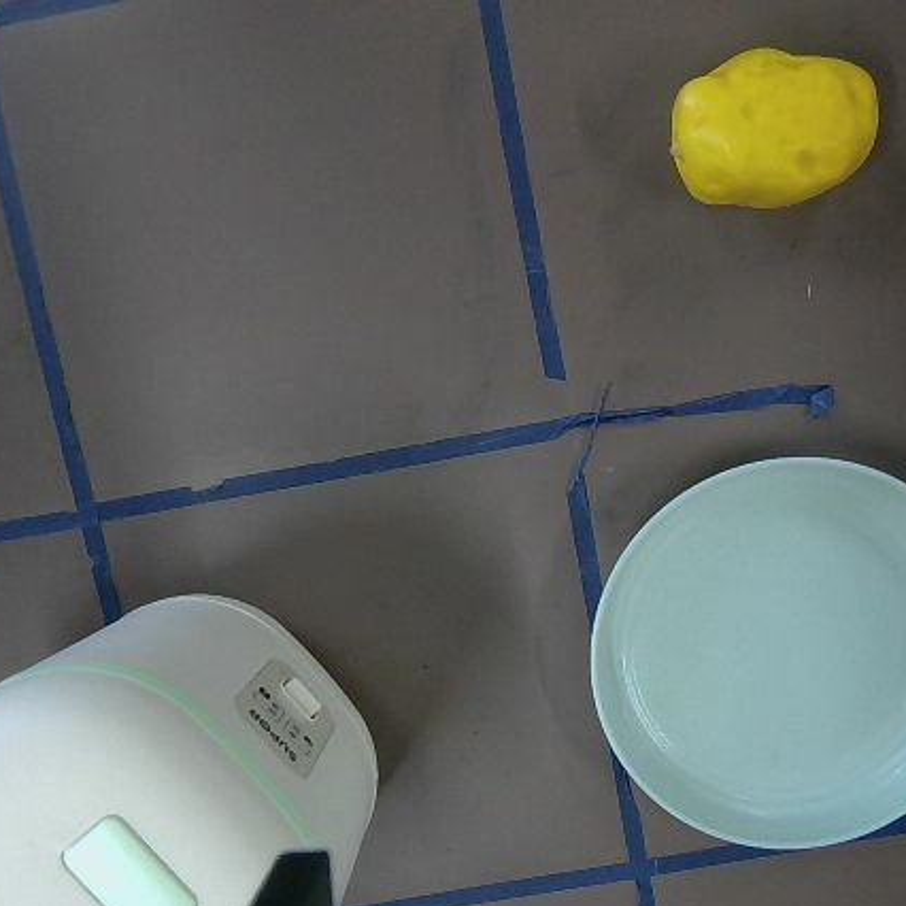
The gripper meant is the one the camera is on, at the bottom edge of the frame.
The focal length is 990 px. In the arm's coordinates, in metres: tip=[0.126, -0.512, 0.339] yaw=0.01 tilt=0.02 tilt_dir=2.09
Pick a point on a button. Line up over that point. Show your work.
Button: at (130, 877)
Spot straight below the gripper: (585, 562)
Gap right in the image ≈ -0.157 m
Gap up in the image ≈ -0.076 m
Image right, in the arm's axes = (cos(yaw), sin(yaw)) = (cos(0.01), sin(0.01)) = (1.000, 0.010)
Image up, in the arm's axes = (-sin(yaw), cos(yaw)) = (-0.010, 1.000)
Move = gap right · image right + gap up · image up = -0.157 · (1.000, 0.010) + (-0.076) · (-0.010, 1.000) = (-0.156, -0.078) m
Target = tip + move = (0.126, -0.512) + (-0.156, -0.078) = (-0.030, -0.590) m
Length of the move = √((-0.156)² + (-0.078)²) = 0.174 m
Lined up before the move (within 0.02 m)? 0.174 ≥ 0.02, so no
